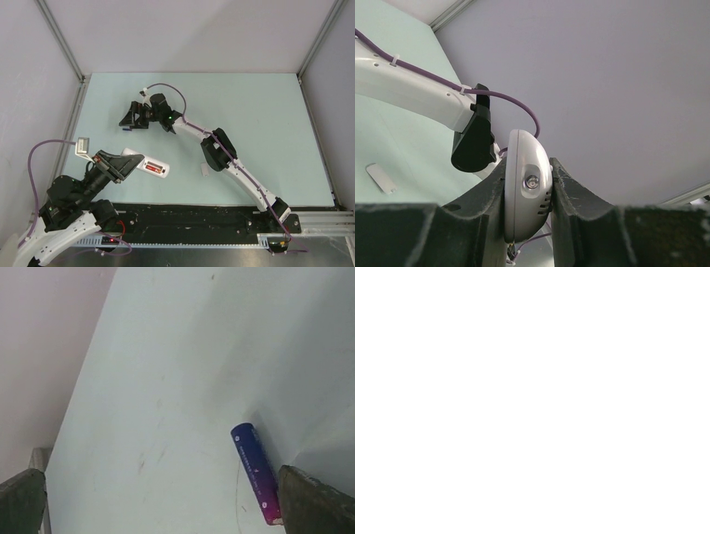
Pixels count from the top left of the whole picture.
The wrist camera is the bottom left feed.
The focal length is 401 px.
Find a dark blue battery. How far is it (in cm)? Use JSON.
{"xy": [256, 473], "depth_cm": 15.9}
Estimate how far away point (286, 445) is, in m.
0.155
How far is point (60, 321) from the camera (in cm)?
45.6
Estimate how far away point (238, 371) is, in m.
0.185
